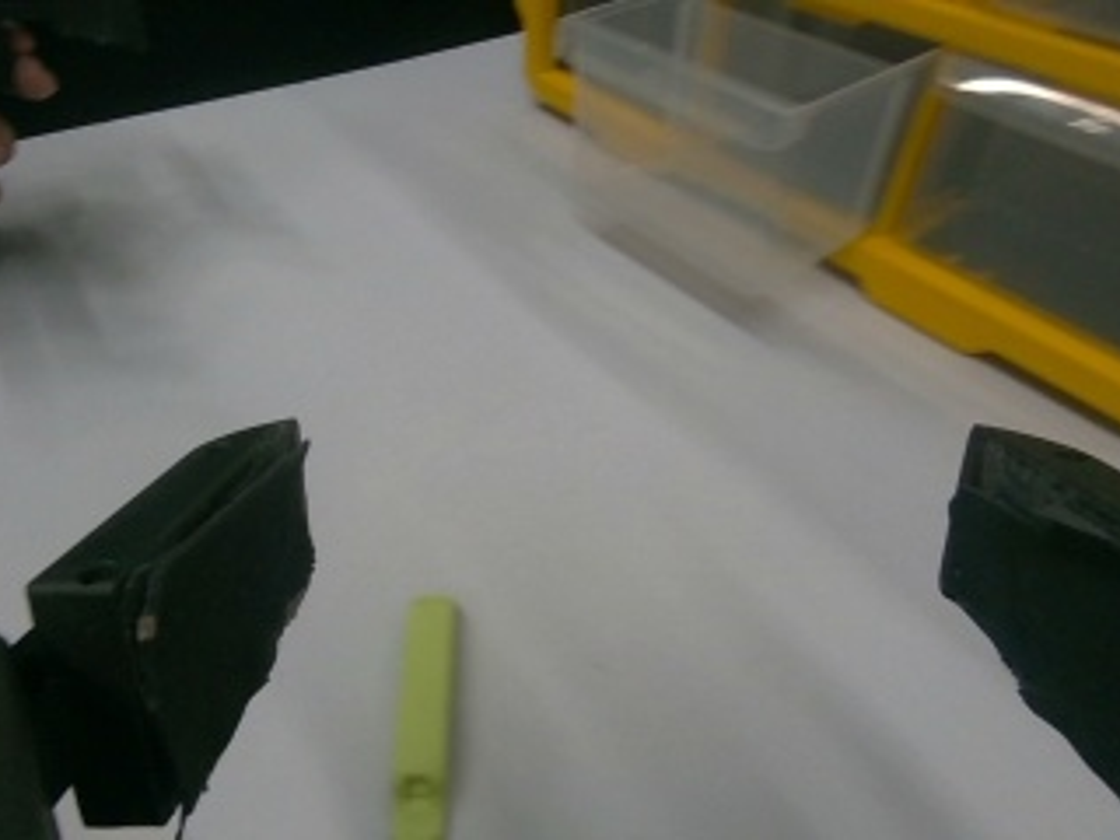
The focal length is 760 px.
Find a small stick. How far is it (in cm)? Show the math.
Position in the image: (425, 712)
Edge pixels: (395, 715), (455, 719)
Size in the image = √((455 − 395)² + (719 − 715)²) = 60 px
Physical size ≈ 1.5 cm
Depth = focal length × physical size / size in the image = 760 × 1.5 / 60 = 19.0 cm
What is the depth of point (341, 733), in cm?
20.2
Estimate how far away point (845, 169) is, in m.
0.290
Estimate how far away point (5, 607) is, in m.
0.226
